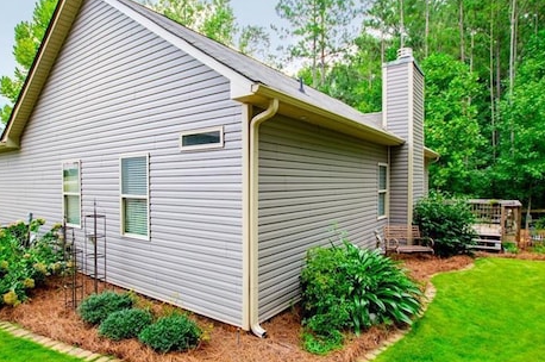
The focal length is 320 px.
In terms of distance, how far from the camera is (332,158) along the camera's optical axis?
613cm

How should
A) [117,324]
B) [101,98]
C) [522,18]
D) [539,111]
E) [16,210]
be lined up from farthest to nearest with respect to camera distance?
[522,18] → [539,111] → [16,210] → [101,98] → [117,324]

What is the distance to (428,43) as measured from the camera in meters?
19.6

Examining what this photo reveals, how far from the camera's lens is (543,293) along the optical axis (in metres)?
6.14

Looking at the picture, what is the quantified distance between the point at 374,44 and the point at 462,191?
1055 cm

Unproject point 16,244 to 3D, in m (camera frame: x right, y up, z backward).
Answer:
(-5.18, -1.28, -5.92)

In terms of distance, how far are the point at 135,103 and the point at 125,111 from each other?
301mm

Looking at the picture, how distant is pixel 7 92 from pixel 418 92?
1866 cm

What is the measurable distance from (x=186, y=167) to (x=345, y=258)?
2.74 meters

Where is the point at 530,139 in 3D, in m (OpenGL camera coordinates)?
(10.19, 1.59, -13.95)

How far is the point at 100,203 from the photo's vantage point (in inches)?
227

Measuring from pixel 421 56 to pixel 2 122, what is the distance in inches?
955

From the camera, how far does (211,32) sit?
17.1m

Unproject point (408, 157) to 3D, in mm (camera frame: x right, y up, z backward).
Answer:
(3593, 597, -9012)

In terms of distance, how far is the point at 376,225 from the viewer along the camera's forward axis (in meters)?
8.44

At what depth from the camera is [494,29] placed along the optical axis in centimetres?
1956

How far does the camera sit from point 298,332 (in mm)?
4213

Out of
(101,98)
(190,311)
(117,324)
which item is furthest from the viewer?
(101,98)

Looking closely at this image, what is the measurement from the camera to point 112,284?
567 centimetres

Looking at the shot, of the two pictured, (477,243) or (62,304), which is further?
(477,243)

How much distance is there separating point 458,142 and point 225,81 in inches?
551

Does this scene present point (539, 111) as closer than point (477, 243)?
No

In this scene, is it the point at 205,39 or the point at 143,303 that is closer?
the point at 143,303
